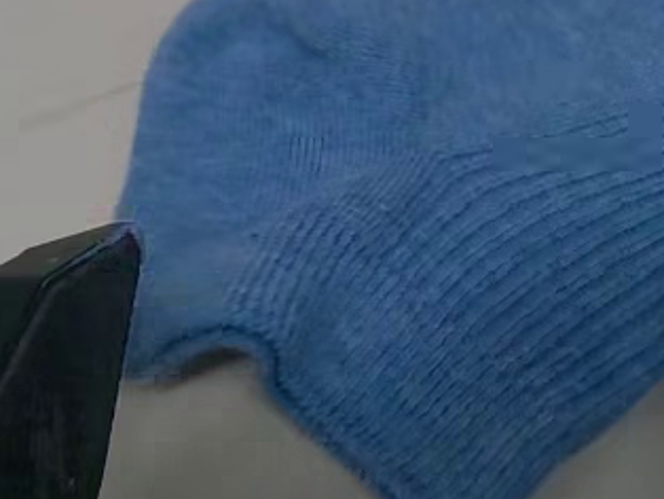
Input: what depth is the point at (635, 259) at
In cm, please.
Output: 10.7 cm.
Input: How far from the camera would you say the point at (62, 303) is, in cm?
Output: 7.6 cm.
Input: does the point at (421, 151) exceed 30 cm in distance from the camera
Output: No.
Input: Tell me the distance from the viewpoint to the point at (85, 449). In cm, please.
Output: 8.4 cm.
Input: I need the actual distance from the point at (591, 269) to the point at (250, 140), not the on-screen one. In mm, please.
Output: 52 mm.
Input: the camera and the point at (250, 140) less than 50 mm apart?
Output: No.
